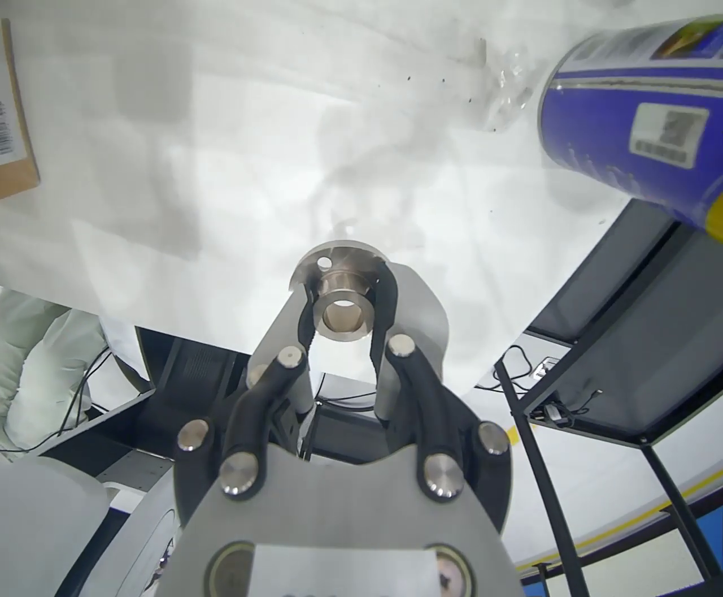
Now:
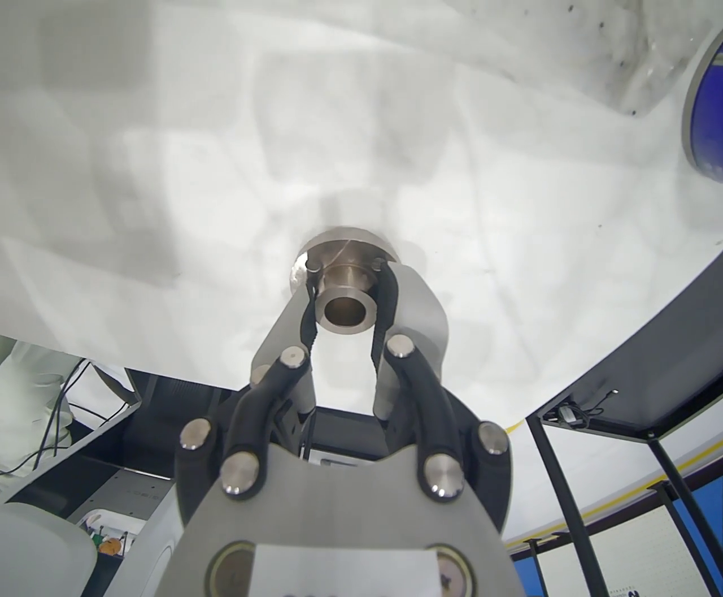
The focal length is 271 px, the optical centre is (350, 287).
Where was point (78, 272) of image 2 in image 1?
[126, 247]
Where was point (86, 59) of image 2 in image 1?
[149, 101]
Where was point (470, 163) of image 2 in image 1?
[395, 168]
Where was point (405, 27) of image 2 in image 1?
[343, 86]
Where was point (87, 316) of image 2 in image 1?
[128, 284]
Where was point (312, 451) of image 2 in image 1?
[314, 455]
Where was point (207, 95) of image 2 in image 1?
[226, 126]
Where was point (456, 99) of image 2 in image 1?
[380, 128]
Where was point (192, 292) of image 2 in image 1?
[209, 263]
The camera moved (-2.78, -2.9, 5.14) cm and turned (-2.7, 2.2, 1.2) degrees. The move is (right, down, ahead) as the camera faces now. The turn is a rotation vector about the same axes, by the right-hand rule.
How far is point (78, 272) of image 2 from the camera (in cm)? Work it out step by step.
In image 1: (126, 247)
Lens distortion: too large to triangulate
Estimated depth ≈ 15.3 cm
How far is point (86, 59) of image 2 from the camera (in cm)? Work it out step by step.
In image 1: (149, 101)
Lens distortion: too large to triangulate
Estimated depth ≈ 8.8 cm
